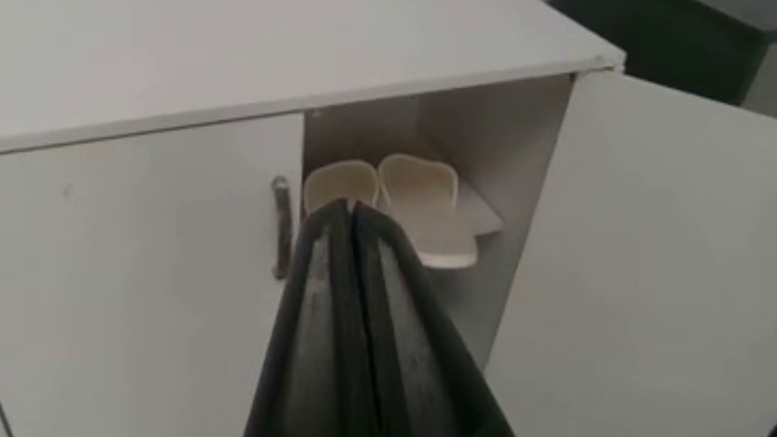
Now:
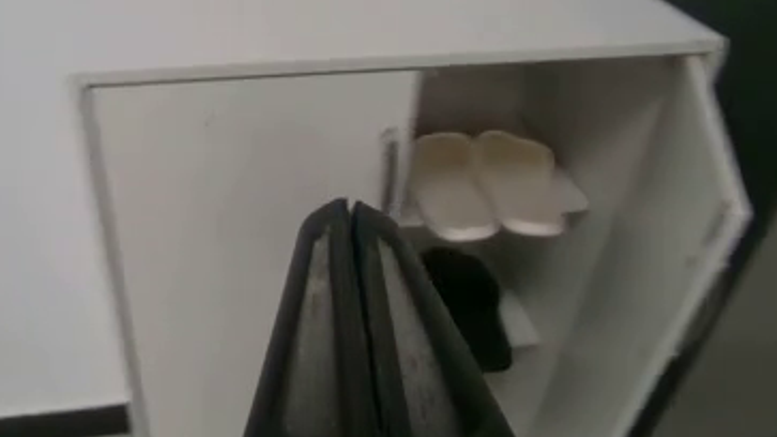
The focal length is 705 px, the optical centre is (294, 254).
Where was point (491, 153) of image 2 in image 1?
[393, 179]
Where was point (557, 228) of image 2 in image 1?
[470, 258]
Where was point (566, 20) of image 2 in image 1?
[460, 40]
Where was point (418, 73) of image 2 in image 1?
[306, 113]
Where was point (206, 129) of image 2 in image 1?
[63, 199]
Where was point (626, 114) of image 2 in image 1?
[530, 130]
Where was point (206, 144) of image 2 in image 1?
[66, 216]
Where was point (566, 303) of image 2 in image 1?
[487, 324]
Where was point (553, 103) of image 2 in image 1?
[455, 117]
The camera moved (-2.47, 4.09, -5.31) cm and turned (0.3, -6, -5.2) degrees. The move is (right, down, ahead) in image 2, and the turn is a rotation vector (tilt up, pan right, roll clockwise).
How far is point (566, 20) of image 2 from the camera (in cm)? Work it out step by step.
Match in image 1: (460, 40)
Lens distortion: small
With the camera's turn undone = (460, 40) rotated by (-0.3, 6, 5.2) degrees = (559, 57)
Shift in y = 57 - 20 = 37 px
Pixels from centre = 57 - 254 = -197 px
Depth = (focal length * move down - pixels from centre * move ahead) / shift = (705 * 4.09 - (-197) * (-5.31)) / 37 = (2883.45 - 1046.07) / 37 = 1837.38 / 37 = 49.7 cm
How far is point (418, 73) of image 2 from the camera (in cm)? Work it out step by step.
Match in image 1: (306, 113)
Lens distortion: small
With the camera's turn undone = (306, 113) rotated by (-0.3, 6, 5.2) degrees = (393, 121)
Shift in y = 121 - 73 = 48 px
Pixels from centre = 121 - 254 = -133 px
Depth = (focal length * move down - pixels from centre * move ahead) / shift = (705 * 4.09 - (-133) * (-5.31)) / 48 = (2883.45 - 706.23) / 48 = 2177.22 / 48 = 45.4 cm
